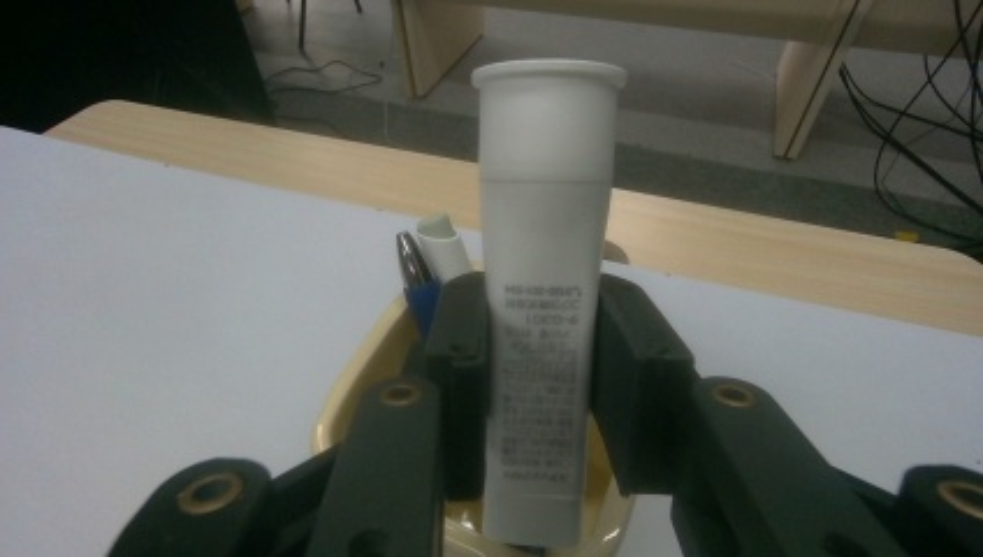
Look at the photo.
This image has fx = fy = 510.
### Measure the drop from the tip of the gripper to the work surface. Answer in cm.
The tool tip's height over the work surface is 15cm.

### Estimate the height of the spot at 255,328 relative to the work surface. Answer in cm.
The spot at 255,328 is 0cm above the work surface.

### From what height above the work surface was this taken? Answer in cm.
The lens's height over the work surface is 24cm.

